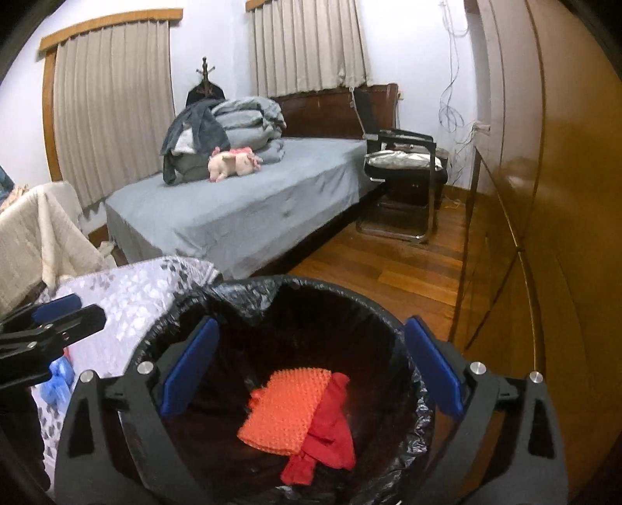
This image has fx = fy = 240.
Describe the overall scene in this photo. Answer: This is a bedroom with a bed, closed curtains, a chair and a wooden floor. In the foreground, an open gripper is over a bin lined with black plastic, which has orange and red cloth-like items inside. Bedding or clothing is piled on the bed beside a stuffed toy.
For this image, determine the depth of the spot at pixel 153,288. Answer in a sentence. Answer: The spot at pixel 153,288 sits 36.1 cm from the camera.
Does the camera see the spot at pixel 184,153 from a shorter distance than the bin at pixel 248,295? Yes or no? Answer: No
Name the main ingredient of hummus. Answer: Chickpeas
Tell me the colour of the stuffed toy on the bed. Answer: The stuffed toy is pale pink.
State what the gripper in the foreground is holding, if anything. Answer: Nothing; its jaws are open.
